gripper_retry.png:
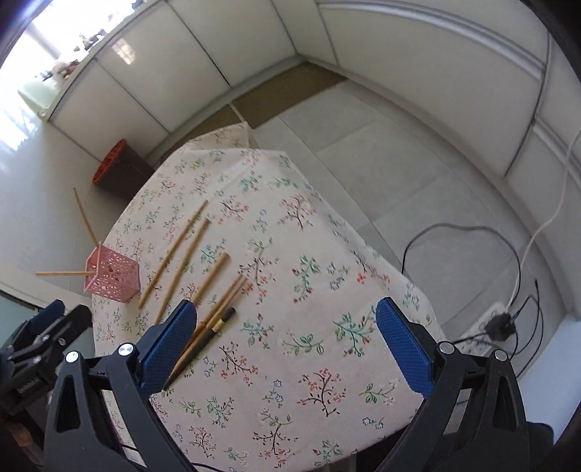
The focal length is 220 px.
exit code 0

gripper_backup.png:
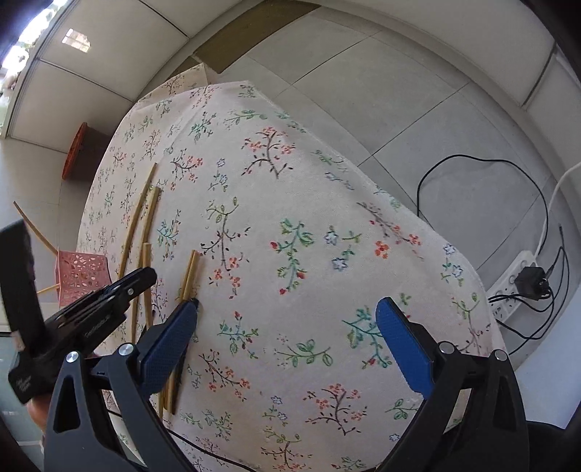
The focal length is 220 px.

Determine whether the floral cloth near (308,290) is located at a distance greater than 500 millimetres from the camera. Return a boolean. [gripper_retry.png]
false
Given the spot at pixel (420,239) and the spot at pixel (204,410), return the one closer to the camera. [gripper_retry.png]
spot at pixel (204,410)
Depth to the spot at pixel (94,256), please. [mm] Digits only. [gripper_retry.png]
316
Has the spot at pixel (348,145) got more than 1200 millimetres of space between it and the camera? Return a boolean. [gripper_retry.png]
false
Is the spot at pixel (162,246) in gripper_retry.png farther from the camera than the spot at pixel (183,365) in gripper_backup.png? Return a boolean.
true
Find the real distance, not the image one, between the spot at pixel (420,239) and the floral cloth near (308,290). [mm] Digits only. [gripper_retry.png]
360
